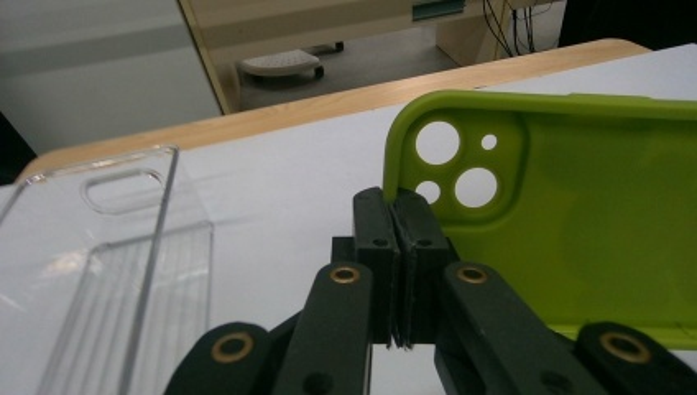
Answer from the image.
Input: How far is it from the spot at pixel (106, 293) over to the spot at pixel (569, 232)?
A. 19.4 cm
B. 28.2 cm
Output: B.
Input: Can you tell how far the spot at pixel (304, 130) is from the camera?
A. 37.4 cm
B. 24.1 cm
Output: A.
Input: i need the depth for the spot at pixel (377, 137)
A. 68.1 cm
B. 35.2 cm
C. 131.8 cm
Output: B.
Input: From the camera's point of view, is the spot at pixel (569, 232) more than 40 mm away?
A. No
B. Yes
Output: B.
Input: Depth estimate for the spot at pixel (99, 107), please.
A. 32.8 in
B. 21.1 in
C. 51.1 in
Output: C.
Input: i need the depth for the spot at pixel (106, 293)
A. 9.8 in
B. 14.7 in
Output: A.
